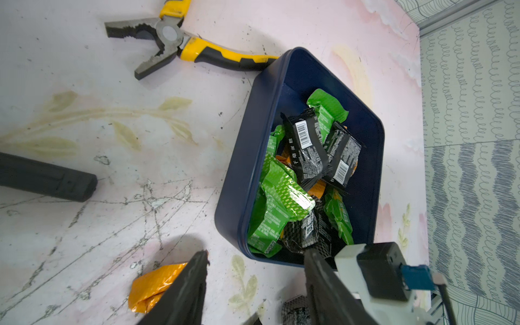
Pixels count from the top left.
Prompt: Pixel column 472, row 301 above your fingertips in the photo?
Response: No.

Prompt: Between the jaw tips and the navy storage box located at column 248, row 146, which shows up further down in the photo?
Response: The jaw tips.

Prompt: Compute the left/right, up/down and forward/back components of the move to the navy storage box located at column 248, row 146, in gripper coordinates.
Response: Left by 0.007 m, up by 0.021 m and forward by 0.092 m.

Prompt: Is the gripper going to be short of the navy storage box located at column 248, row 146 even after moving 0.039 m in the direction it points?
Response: Yes.

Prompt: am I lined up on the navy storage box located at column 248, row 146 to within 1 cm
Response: No.

